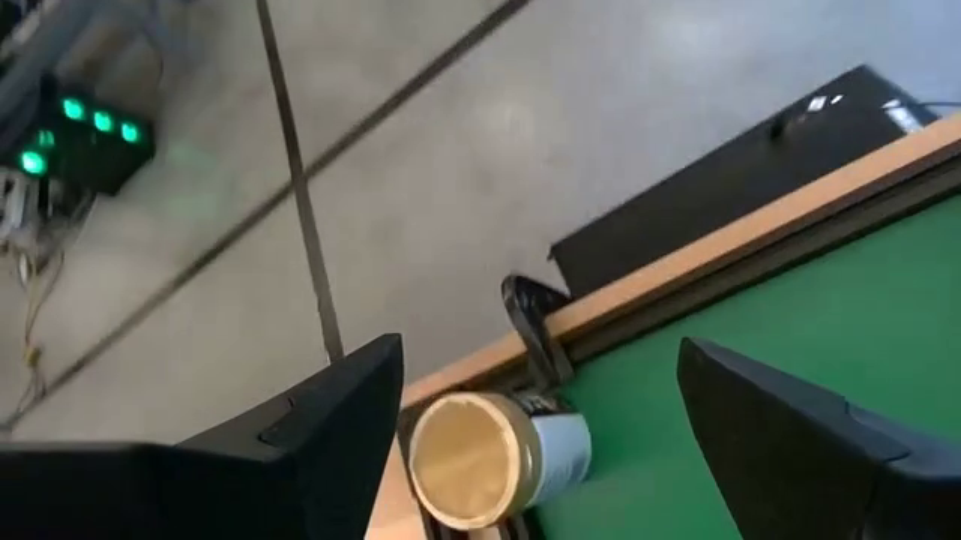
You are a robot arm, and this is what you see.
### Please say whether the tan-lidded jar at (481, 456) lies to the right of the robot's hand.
no

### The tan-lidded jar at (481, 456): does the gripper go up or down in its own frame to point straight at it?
down

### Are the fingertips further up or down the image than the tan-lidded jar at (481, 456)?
up

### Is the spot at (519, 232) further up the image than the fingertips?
yes

